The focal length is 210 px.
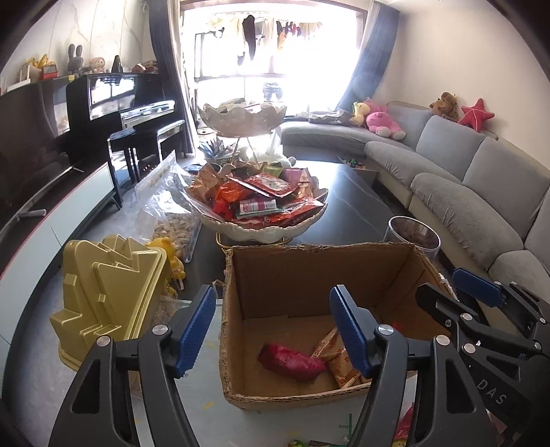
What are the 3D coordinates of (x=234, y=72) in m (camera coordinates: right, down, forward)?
(-0.687, -2.971, 3.006)

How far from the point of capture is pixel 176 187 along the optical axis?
0.43 metres

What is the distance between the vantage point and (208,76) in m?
2.98

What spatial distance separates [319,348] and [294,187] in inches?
12.46

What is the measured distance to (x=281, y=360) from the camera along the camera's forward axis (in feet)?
0.71

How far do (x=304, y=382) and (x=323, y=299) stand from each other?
11.9cm

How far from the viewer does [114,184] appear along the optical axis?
120.5cm

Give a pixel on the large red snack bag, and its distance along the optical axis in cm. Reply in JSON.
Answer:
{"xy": [292, 357], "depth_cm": 21.9}

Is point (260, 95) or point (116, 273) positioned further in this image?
point (260, 95)

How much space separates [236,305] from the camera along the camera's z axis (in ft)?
0.74

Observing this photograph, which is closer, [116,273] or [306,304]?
[116,273]

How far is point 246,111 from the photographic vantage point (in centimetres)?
33.6

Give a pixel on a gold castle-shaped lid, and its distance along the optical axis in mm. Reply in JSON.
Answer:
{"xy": [109, 292], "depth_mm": 164}

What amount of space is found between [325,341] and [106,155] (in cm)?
163.3

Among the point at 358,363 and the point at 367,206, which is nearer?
the point at 358,363

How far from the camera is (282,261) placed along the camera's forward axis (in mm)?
224

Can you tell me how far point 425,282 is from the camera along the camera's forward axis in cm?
20.5

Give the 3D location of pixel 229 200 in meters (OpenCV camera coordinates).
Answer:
(-0.081, -0.062, 0.388)

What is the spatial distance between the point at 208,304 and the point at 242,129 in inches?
14.12

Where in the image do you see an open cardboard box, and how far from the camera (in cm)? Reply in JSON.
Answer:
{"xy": [309, 248], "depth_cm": 21.6}

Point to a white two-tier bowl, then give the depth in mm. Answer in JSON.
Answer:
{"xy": [268, 234], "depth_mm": 321}
